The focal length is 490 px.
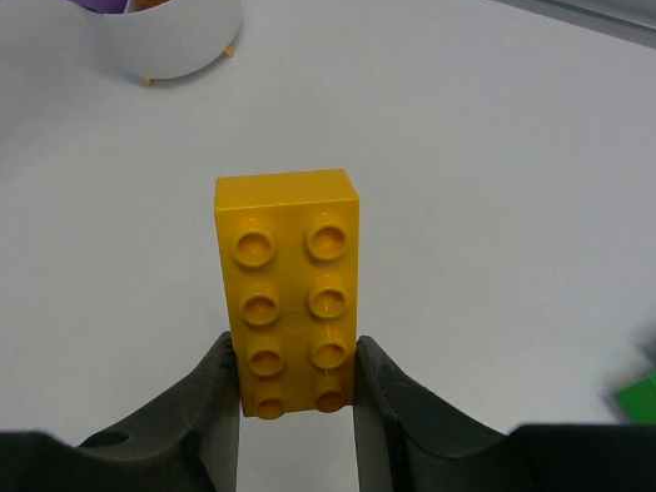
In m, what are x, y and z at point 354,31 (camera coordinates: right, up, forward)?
(0.026, 0.214, 0.502)

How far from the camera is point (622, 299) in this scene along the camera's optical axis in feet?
1.160

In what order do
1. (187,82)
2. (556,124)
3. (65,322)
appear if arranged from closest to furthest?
(65,322)
(556,124)
(187,82)

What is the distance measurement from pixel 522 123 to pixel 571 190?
2.92 inches

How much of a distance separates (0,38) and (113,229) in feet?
1.098

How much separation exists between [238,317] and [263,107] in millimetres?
391

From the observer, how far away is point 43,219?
44.7 cm

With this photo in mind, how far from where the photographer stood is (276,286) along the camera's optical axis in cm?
11.1

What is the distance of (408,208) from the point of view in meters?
0.406

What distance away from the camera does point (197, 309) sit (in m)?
0.388

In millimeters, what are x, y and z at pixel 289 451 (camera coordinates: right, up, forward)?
(-27, -142, 333)

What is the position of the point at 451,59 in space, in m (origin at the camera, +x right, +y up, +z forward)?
(0.114, 0.173, 0.470)

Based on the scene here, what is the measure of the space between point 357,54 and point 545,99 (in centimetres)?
17.7

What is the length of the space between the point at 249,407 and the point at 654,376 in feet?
0.914

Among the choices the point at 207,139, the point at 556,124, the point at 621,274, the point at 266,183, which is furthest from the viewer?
the point at 207,139

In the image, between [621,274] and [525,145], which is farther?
[525,145]

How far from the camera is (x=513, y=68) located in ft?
1.498

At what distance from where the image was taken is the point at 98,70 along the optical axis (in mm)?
525

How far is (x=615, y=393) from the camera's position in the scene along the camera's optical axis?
12.83 inches

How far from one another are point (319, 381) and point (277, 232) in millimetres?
44

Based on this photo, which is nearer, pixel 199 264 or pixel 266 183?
pixel 266 183

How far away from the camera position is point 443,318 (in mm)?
362

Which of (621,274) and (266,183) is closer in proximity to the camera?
(266,183)
